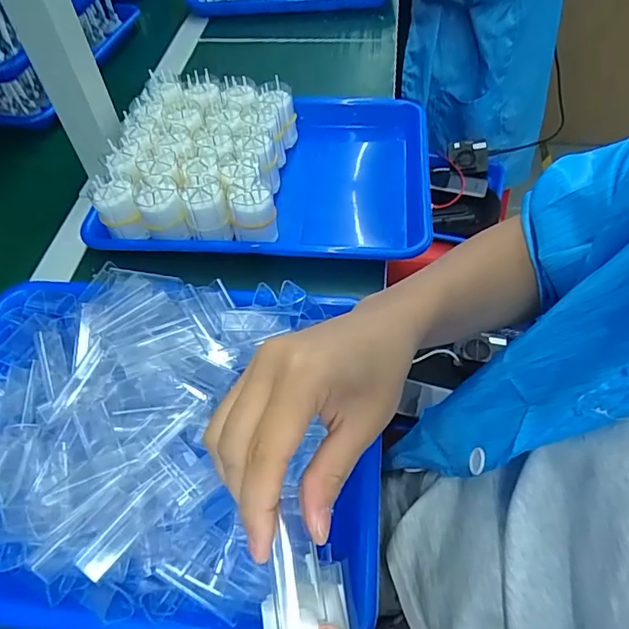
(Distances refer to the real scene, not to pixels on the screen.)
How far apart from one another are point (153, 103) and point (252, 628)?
49.3 cm

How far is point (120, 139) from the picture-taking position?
19.14 inches

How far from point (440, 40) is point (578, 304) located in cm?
87.7

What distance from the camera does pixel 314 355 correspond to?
8.53 inches

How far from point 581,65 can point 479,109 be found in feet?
1.34

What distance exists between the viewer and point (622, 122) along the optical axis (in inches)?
54.10

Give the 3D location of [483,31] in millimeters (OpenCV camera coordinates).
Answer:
(329, -550, 960)

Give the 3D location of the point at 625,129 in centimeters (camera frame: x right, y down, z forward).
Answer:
(87.7, -52.3, 139.0)

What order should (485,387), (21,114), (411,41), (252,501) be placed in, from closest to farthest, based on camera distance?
1. (252,501)
2. (485,387)
3. (21,114)
4. (411,41)

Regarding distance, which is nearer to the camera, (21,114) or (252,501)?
(252,501)

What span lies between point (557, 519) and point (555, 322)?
0.12 metres

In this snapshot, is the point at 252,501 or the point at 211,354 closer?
the point at 252,501

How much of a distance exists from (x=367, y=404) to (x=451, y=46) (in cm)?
98.0

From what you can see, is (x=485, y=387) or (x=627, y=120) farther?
(x=627, y=120)

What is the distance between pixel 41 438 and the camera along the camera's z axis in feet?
1.08

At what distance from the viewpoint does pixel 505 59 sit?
3.267 feet

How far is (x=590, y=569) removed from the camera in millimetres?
268

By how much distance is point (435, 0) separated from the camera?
2.998ft

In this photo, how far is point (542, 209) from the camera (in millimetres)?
329

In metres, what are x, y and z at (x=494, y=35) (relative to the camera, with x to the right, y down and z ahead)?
(0.350, -0.542, 0.959)

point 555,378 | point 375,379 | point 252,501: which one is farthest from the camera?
point 555,378

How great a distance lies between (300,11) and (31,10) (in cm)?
45.3

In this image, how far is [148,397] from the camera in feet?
1.11
